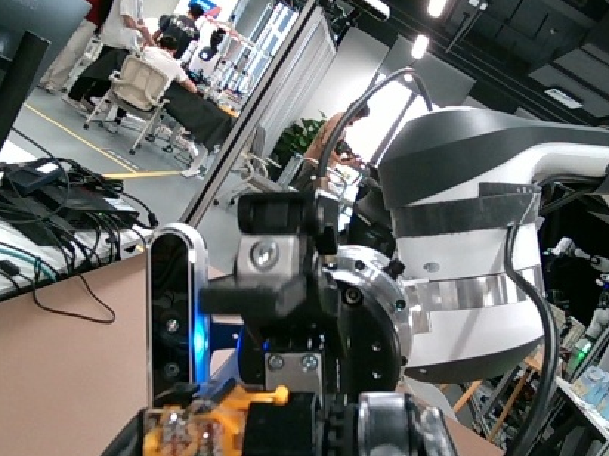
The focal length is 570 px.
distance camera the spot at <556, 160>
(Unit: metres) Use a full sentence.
The distance between the lens and the spot at <556, 160> is 0.403 m.
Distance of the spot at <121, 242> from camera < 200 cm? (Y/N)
Y
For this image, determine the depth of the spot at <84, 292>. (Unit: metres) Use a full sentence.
The estimated depth of the spot at <84, 292> from the camera is 1.008 m.
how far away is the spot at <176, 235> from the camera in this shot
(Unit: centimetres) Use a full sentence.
Measured from the camera, the spot at <176, 235> is 17.2 cm away.
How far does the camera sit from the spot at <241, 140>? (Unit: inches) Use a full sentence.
Measured from the camera, the spot at <241, 140> is 57.0 in away.
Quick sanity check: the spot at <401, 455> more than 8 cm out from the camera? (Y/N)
Y
